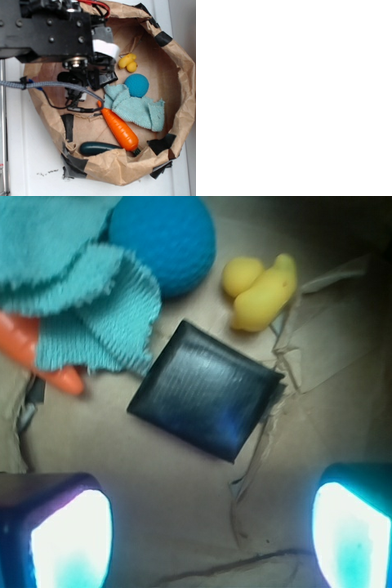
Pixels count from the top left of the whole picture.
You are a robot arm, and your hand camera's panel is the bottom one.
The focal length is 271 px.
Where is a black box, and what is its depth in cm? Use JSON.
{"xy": [207, 390], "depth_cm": 10.7}
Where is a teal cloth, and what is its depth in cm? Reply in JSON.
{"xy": [72, 286], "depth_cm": 8.6}
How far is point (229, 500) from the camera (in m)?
0.129
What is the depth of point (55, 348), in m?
0.101
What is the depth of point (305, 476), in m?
0.136
